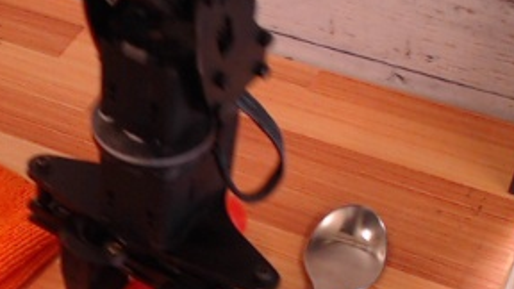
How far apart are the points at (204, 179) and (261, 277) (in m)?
0.039
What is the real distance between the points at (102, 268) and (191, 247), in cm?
5.5
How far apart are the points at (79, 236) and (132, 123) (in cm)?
6.7
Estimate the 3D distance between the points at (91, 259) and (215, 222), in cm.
4.9
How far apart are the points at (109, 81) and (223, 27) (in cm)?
3.8
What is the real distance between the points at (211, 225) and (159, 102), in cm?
6.7
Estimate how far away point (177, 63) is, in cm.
31.4
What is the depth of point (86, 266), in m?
0.398
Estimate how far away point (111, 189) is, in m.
0.365
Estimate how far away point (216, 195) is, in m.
0.388
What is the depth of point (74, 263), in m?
0.399
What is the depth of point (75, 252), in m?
0.394
